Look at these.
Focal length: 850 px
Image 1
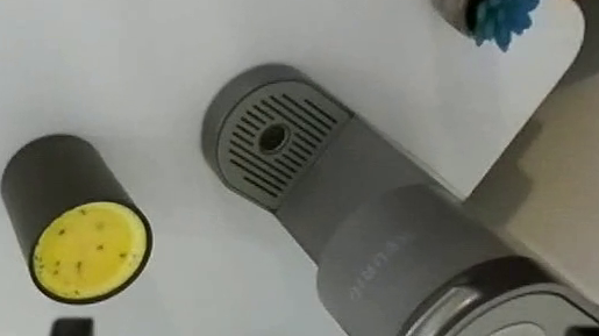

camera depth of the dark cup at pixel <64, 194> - 22.5 in
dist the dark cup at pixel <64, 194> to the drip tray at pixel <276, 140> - 8.8 in
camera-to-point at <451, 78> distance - 32.3 in
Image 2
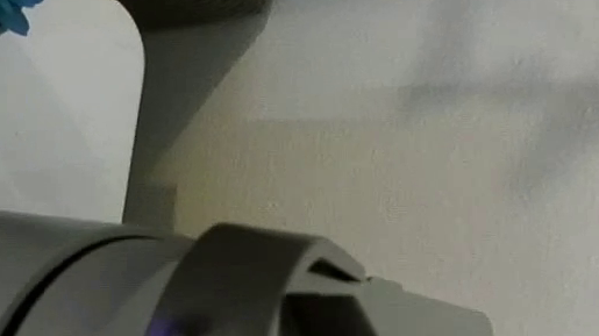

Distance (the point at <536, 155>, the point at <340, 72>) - 8.4 in
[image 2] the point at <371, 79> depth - 32.9 in
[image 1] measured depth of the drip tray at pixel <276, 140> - 29.1 in
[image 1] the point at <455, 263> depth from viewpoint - 19.9 in
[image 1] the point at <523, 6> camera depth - 27.5 in
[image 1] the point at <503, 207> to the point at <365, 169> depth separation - 18.1 in
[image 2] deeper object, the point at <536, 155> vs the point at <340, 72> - the point at <340, 72>
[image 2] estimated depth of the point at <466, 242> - 29.5 in
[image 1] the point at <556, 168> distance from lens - 45.0 in
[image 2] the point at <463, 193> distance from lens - 30.0 in
